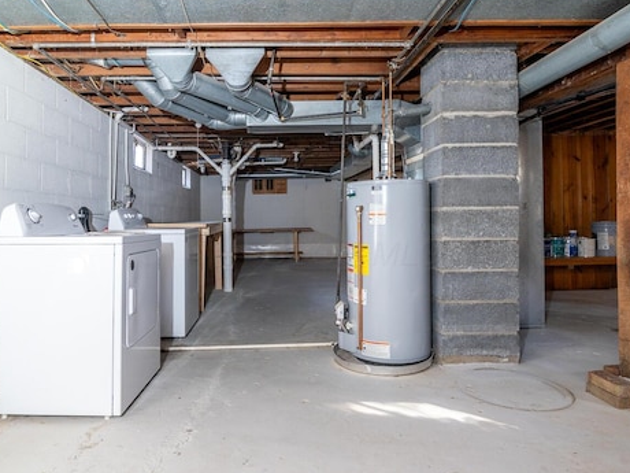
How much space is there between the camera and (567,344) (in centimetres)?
281

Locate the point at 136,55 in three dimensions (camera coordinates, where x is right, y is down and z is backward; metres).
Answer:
(-1.12, -1.14, -2.72)

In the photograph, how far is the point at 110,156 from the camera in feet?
13.3

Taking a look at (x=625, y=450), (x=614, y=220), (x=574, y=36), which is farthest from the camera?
(x=614, y=220)

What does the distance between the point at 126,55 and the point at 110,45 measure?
168mm

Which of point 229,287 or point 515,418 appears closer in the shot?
point 515,418

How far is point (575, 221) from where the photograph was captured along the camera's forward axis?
506 centimetres

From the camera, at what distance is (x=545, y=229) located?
5.01 m

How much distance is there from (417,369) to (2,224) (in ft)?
7.37

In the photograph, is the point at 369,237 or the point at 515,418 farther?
the point at 369,237

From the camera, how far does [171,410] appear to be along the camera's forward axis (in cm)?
198

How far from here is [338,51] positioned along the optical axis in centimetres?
262

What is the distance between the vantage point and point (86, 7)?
218cm

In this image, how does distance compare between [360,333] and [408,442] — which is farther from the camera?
[360,333]

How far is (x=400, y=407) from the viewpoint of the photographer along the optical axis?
1911mm

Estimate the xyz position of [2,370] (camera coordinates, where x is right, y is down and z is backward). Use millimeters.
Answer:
(-1409, 615, -1946)

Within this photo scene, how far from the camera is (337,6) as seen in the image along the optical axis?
2086mm

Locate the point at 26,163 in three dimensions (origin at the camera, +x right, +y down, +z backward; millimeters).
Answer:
(-1764, -442, -2689)

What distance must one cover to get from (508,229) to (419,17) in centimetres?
134

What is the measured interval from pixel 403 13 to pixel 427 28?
235 millimetres

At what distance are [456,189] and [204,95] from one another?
6.03 feet

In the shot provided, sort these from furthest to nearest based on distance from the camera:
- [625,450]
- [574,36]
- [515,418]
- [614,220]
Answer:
1. [614,220]
2. [574,36]
3. [515,418]
4. [625,450]

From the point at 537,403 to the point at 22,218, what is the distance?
2.62 meters
